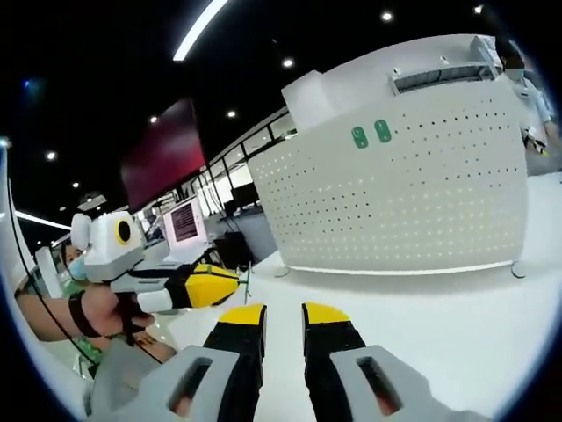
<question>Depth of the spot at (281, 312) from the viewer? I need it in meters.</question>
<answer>0.394 m</answer>
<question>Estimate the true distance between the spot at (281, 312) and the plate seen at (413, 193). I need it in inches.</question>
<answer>15.1 in</answer>
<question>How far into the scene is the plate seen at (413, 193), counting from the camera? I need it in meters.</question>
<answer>0.292 m</answer>
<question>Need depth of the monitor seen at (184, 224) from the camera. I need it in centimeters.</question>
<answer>81.3 cm</answer>
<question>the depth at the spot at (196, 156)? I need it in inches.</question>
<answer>24.4 in</answer>
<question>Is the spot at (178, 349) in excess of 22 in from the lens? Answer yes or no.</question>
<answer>No</answer>
